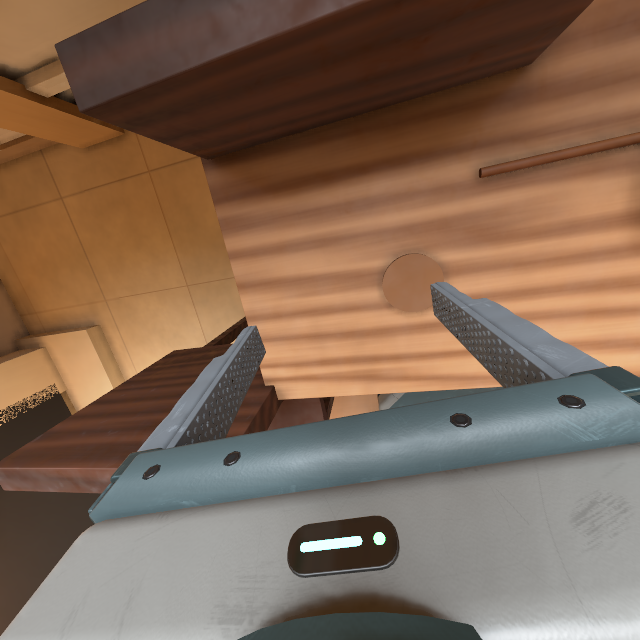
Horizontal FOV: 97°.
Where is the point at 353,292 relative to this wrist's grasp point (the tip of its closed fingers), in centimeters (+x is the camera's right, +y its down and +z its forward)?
(3.7, -4.5, 24.8)

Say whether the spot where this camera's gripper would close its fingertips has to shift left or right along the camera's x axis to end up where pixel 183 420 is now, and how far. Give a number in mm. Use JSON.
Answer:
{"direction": "left", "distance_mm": 74}

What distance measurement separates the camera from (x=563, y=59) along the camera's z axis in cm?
32.1

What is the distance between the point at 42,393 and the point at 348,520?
6.864 feet

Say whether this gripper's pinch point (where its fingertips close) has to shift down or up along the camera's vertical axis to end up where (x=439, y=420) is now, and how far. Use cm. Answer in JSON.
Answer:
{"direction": "down", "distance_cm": 2.4}

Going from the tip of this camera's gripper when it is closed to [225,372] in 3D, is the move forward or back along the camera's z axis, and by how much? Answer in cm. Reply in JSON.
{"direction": "back", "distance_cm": 5.7}

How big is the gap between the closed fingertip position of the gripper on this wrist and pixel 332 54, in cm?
22.5

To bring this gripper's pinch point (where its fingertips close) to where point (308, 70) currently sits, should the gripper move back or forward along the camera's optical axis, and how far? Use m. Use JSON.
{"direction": "forward", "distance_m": 0.043}

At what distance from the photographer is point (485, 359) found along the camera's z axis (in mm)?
130

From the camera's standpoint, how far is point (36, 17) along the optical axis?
65.9 centimetres

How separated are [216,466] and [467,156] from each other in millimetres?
448

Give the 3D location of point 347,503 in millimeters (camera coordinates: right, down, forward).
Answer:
(5, 35, 54)

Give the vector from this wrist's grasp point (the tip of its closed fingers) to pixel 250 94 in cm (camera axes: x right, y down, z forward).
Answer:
(-8.5, -21.9, 6.3)

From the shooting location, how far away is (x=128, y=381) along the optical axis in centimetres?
70.9

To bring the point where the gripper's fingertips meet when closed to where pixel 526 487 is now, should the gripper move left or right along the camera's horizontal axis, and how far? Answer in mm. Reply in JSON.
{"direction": "right", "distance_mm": 18}

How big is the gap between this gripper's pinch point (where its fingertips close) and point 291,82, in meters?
0.236

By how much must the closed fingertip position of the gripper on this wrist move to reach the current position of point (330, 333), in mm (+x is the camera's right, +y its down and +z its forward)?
(1, 23, 280)

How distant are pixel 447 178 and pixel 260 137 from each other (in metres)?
0.262

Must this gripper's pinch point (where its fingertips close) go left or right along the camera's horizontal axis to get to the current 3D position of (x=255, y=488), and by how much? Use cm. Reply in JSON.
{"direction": "left", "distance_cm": 3.2}

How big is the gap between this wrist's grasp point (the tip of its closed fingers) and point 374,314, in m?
0.264
